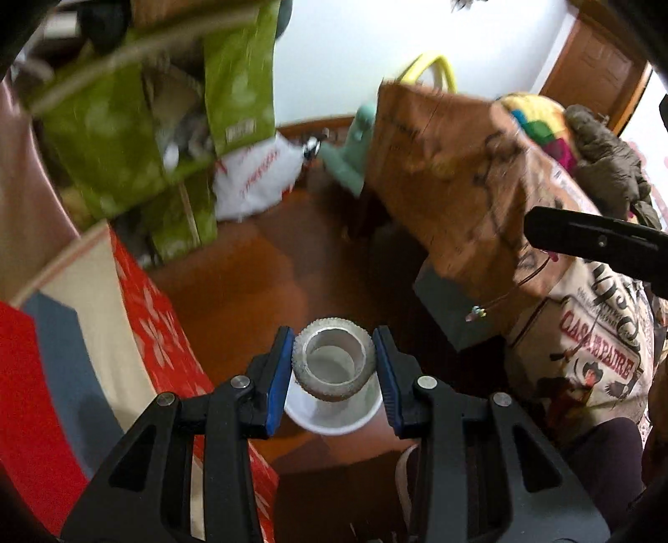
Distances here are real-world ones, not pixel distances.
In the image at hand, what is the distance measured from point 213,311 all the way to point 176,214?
256mm

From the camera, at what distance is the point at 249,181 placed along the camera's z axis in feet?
2.200

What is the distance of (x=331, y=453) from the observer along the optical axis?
0.469 meters

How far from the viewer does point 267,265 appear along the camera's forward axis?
26.75 inches

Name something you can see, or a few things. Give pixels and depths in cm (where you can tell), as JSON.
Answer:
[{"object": "grey-white tape roll", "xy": [330, 392], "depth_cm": 9.9}, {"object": "red flowered box", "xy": [154, 318], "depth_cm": 33.9}, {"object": "white round bin", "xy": [332, 422]}, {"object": "dark box", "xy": [451, 301], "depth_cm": 61.3}]

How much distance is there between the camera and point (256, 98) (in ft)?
1.157

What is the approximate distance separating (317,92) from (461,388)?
1168 mm

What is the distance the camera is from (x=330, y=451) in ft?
1.545

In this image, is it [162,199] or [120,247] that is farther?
[162,199]

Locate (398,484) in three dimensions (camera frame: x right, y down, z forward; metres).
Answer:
(0.148, 0.491, 0.418)

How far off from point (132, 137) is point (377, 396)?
572 mm

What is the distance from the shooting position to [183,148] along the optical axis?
360mm

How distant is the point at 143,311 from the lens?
11.92 inches

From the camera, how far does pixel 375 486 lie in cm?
43.4

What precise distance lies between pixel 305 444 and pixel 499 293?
1.627 ft

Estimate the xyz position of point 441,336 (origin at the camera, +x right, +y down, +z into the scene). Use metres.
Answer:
(0.302, 0.189, 0.663)

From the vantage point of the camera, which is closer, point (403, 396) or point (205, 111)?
point (403, 396)

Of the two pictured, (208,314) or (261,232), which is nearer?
(208,314)
